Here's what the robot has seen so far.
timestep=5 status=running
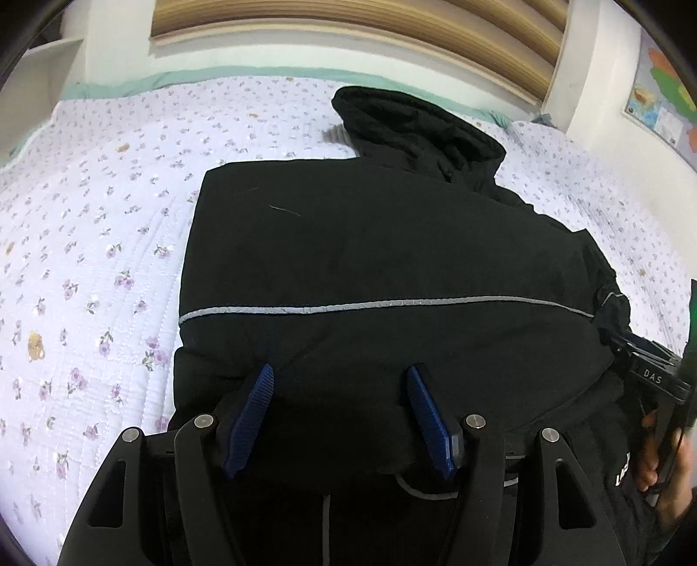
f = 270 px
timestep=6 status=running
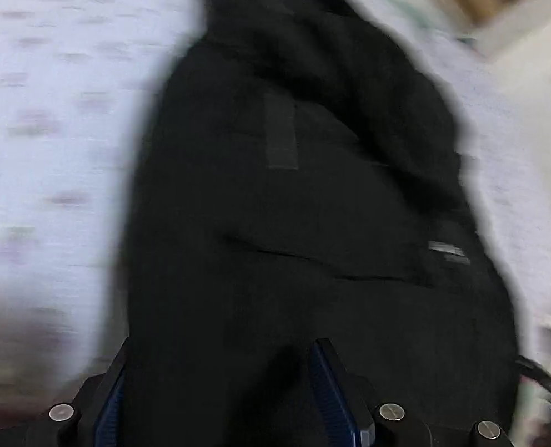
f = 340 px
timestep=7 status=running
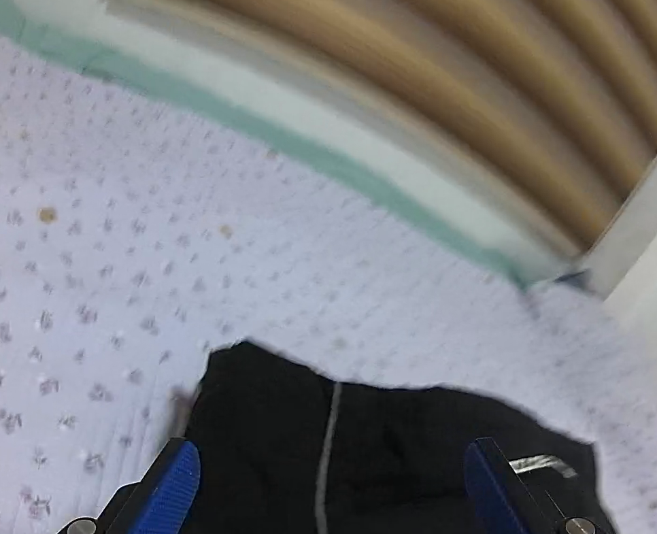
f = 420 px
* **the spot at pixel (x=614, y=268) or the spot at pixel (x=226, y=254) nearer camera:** spot at pixel (x=226, y=254)
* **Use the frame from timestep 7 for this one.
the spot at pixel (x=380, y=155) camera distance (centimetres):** 93.1
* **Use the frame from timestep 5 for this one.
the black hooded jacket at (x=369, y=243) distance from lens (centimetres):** 14.8
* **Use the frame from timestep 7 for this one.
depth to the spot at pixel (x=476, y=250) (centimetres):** 103.8
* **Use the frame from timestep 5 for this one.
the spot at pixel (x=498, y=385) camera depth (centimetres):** 12.2
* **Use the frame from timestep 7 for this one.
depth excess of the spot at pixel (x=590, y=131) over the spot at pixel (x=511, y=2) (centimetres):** 17.9
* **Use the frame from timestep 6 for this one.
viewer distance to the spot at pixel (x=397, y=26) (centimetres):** 82.9
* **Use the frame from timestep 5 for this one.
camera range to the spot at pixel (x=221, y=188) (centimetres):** 16.1
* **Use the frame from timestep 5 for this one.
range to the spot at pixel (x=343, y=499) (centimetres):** 8.5
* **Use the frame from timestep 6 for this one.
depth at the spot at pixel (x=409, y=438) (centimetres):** 6.3
